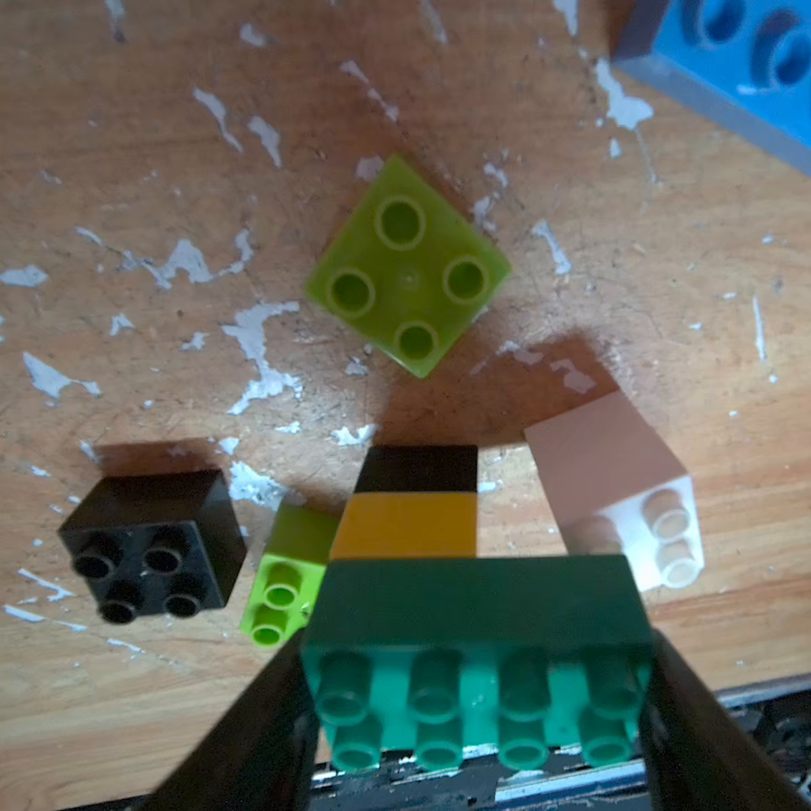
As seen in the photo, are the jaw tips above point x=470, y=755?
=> Yes.
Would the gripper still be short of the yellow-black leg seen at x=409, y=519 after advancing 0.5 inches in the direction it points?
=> Yes.
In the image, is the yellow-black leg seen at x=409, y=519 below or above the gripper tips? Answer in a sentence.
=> In the image, the yellow-black leg seen at x=409, y=519 is above the gripper tips.
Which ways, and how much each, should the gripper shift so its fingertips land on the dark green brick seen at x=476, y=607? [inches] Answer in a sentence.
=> The gripper-frame move from the fingertips to the dark green brick seen at x=476, y=607 is 0.0 inches right, 0.6 inches up and 0.1 inches back.
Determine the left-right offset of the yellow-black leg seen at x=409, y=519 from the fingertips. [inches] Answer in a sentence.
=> The side offset from the fingertips to the yellow-black leg seen at x=409, y=519 works out to 0.7 inches left.
